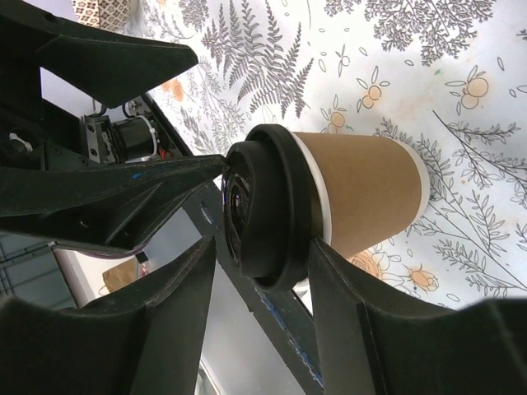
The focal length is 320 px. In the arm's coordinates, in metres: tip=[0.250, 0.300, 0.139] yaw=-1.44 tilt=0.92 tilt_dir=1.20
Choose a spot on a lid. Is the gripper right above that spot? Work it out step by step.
Lid: at (268, 180)
Spot straight below the gripper: (260, 242)
Error right in the image ~ -0.007 m, ignoring height (the point only appears right of the landing spot because of the viewpoint)
Error up in the image ~ 0.026 m
Image right, in the arm's axes = (cos(yaw), sin(yaw)) = (cos(-1.44), sin(-1.44)) = (0.130, -0.991)
Image up, in the arm's axes = (-sin(yaw), cos(yaw)) = (0.991, 0.130)
Move = error right * image right + error up * image up = -0.007 * (0.130, -0.991) + 0.026 * (0.991, 0.130) = (0.025, 0.010) m
New position = tip + move = (0.250, 0.300) + (0.025, 0.010) = (0.275, 0.310) m
Distance to move = sqrt(0.025**2 + 0.010**2) = 0.027 m
Lined up (within 0.02 m)? 0.027 >= 0.02, so no
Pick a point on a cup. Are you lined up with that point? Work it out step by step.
Cup: at (347, 189)
Spot straight below the gripper: (260, 242)
Error right in the image ~ 0.014 m
Error up in the image ~ 0.018 m
Image right, in the arm's axes = (cos(yaw), sin(yaw)) = (cos(-1.44), sin(-1.44)) = (0.130, -0.991)
Image up, in the arm's axes = (-sin(yaw), cos(yaw)) = (0.991, 0.130)
Move = error right * image right + error up * image up = 0.014 * (0.130, -0.991) + 0.018 * (0.991, 0.130) = (0.020, -0.012) m
New position = tip + move = (0.250, 0.300) + (0.020, -0.012) = (0.270, 0.288) m
Distance to move = sqrt(0.020**2 + (-0.012)**2) = 0.023 m
Lined up (within 0.02 m)? 0.023 >= 0.02, so no
